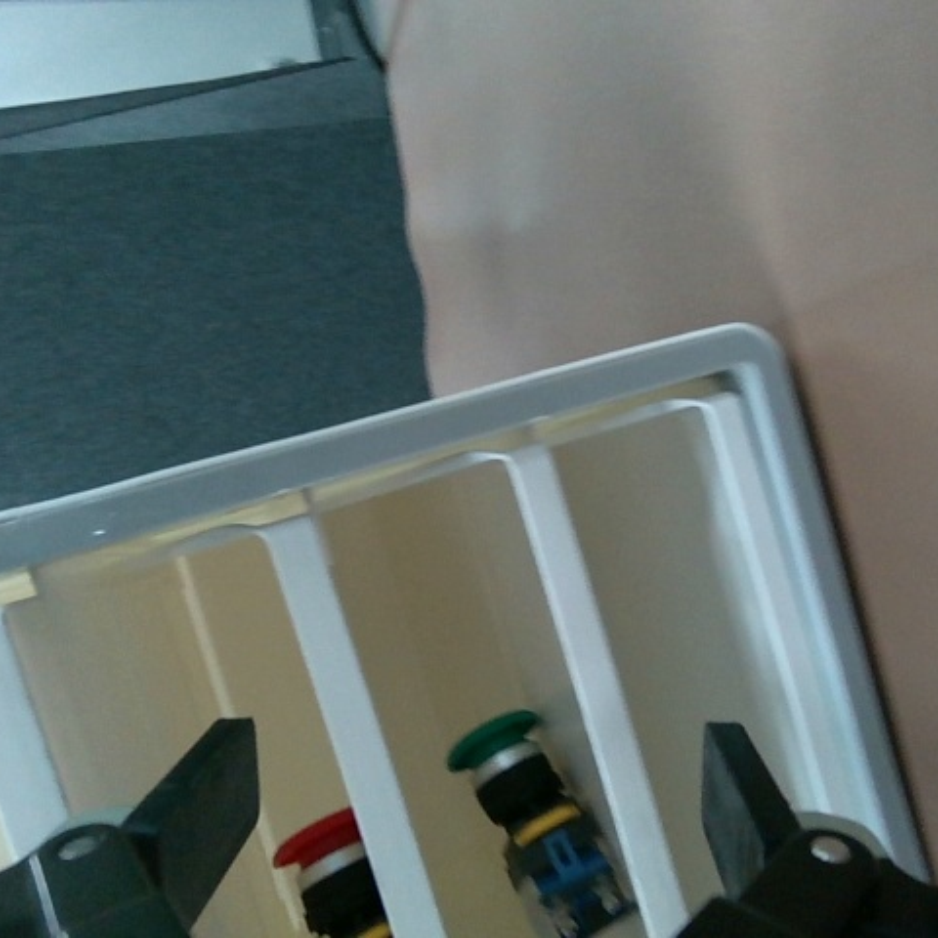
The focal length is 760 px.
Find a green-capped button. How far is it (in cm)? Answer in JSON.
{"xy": [530, 817], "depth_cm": 25.7}
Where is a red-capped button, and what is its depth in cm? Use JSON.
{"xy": [329, 872], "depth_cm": 24.6}
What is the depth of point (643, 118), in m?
0.274
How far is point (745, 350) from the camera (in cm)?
22.9
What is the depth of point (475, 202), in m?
0.444
